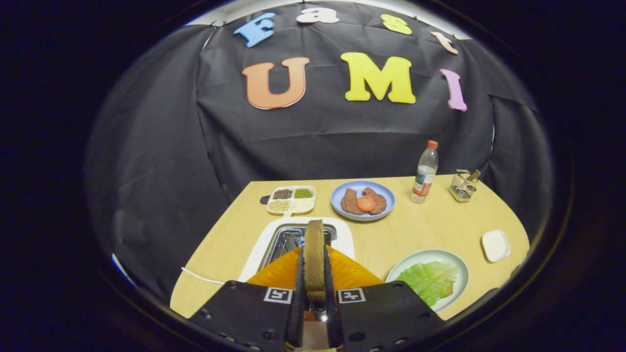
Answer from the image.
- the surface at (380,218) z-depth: 430 mm.
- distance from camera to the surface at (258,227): 430 mm.
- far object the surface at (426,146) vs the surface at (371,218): The surface at (426,146).
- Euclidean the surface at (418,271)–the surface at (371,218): 223 mm.
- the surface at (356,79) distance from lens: 577 mm.
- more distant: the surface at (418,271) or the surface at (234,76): The surface at (234,76).
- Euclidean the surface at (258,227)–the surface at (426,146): 886 mm.
